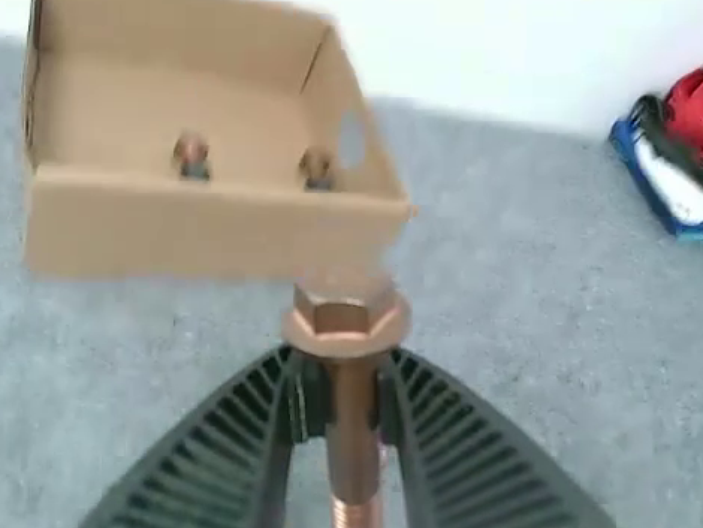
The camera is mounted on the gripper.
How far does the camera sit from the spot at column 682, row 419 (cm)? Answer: The spot at column 682, row 419 sits about 45.4cm away.
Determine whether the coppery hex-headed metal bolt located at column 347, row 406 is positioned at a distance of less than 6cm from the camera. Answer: No
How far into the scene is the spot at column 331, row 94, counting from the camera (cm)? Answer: Close to 47.6cm.
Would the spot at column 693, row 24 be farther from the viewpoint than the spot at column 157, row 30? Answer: Yes
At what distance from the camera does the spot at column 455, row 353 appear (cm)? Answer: Its depth is about 41.2cm.
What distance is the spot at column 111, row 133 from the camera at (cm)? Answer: The spot at column 111, row 133 sits about 41.5cm away.
